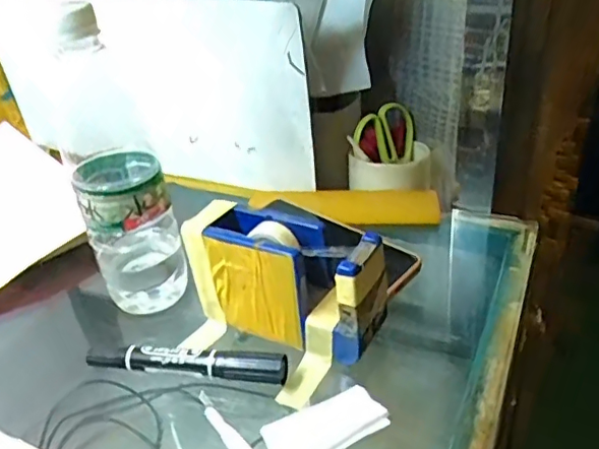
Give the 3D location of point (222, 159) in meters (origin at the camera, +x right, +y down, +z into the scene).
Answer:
(-0.085, -0.071, 0.627)

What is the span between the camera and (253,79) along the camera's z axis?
54.5 cm

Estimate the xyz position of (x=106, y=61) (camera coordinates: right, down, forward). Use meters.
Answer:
(-0.210, -0.177, 0.617)

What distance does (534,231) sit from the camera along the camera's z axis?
0.51m

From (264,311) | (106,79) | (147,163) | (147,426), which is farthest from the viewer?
(106,79)

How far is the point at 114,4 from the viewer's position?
578 mm

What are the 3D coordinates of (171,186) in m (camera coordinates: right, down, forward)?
(-0.147, -0.044, 0.654)

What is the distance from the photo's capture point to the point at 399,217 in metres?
0.57

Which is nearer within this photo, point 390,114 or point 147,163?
point 147,163

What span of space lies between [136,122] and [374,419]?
45.6cm

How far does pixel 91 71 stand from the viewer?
24.82 inches

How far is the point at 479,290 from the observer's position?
1.892 feet

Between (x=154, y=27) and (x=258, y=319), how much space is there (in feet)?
1.10

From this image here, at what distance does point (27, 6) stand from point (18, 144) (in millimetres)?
158

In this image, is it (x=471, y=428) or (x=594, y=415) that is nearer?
(x=471, y=428)

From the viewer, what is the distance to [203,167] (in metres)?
0.65

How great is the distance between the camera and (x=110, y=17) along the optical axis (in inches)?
23.12

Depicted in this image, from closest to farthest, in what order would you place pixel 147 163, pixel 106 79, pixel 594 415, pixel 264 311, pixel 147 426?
pixel 264 311, pixel 147 163, pixel 147 426, pixel 106 79, pixel 594 415

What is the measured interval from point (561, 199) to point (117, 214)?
105.8 cm

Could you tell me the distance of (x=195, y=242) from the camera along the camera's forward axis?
393mm

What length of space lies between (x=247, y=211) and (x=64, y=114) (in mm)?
375

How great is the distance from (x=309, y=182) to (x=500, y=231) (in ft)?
0.63
